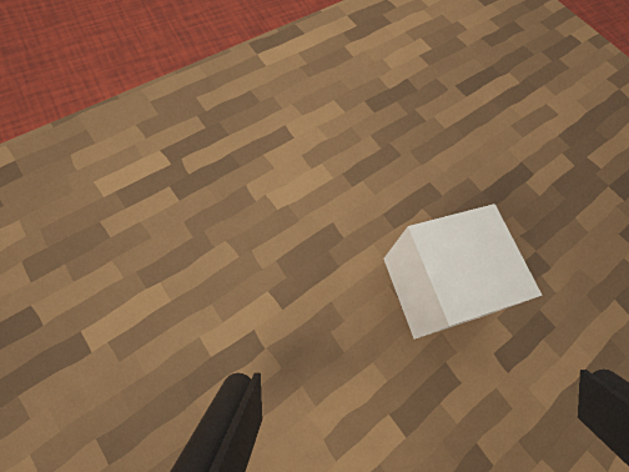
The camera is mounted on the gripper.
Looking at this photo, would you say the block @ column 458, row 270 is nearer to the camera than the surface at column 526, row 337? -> Yes
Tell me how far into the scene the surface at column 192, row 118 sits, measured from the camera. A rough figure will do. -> 161mm
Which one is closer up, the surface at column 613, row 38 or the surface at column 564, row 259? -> The surface at column 564, row 259
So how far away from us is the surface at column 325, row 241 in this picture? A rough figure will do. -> 144mm
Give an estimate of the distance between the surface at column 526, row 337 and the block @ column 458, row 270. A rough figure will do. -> 52mm
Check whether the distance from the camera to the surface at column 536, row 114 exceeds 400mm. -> No
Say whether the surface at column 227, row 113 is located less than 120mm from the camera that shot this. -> No
